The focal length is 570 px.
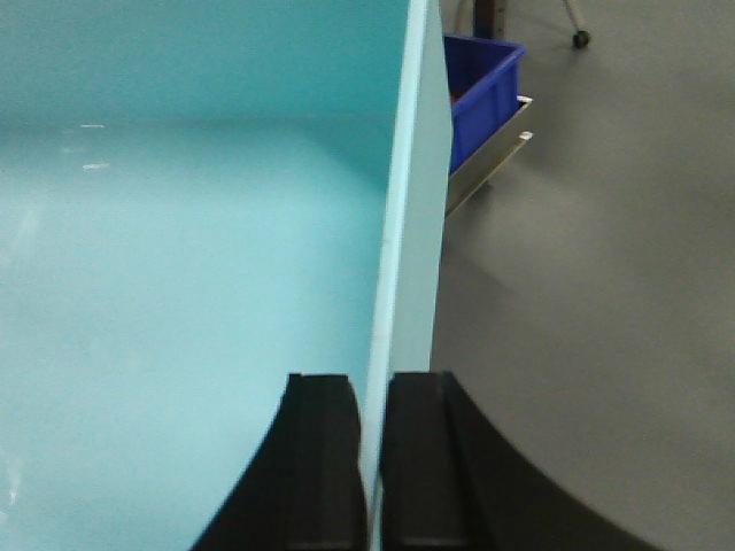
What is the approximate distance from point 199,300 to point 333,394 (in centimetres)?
13.2

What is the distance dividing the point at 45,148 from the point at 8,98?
0.028 metres

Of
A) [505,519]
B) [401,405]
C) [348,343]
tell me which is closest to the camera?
[505,519]

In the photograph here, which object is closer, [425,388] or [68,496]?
[425,388]

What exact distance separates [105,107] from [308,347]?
0.459ft

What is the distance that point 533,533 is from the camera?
0.219 ft

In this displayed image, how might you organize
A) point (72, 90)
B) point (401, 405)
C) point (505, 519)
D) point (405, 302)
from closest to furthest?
1. point (505, 519)
2. point (401, 405)
3. point (405, 302)
4. point (72, 90)

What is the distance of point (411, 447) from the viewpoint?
0.096 m

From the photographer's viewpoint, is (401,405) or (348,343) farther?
(348,343)

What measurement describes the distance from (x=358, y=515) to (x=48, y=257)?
221mm

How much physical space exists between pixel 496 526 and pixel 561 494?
14 mm

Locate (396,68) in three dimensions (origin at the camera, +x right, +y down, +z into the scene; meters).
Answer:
(0.011, -0.074, 0.221)

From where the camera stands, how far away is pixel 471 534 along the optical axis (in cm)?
7.6

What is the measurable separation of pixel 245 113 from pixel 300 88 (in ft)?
0.110

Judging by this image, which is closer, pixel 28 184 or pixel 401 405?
pixel 401 405

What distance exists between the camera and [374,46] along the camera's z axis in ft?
0.703

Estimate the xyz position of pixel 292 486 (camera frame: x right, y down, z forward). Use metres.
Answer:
(-0.011, 0.033, 0.083)

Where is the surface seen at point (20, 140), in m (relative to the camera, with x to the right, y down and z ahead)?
(-0.169, -0.057, 0.278)

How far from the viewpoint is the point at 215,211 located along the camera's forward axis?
0.765ft

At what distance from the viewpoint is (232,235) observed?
229 mm

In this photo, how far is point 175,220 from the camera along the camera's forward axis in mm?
236

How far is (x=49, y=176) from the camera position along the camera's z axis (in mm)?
260

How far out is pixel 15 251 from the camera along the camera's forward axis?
0.840 feet
